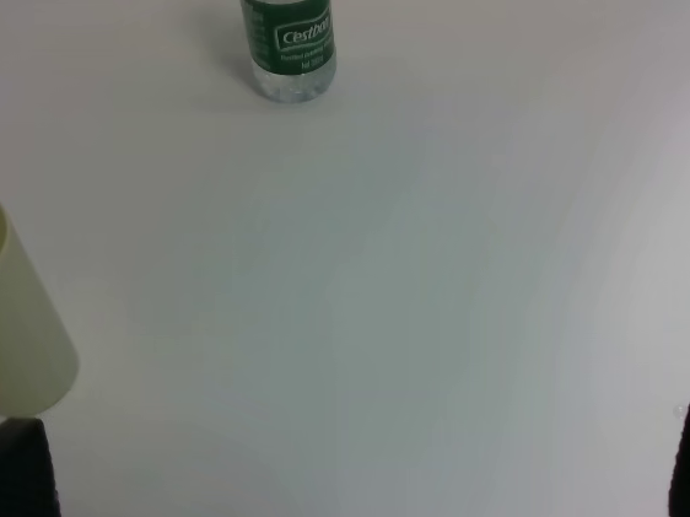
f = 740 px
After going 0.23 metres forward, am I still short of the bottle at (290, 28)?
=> Yes
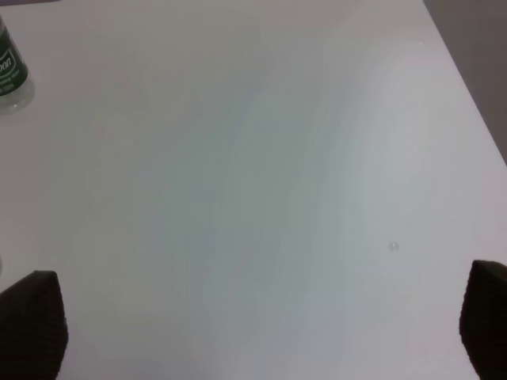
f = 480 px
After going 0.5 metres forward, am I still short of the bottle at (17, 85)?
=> No
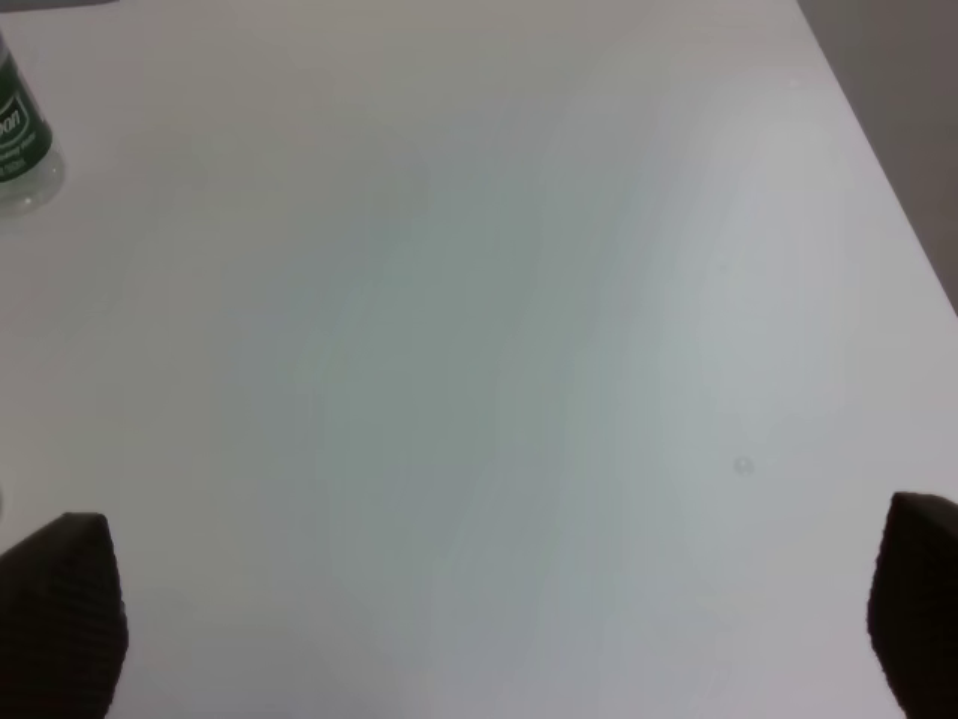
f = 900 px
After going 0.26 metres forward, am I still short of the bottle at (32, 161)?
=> Yes
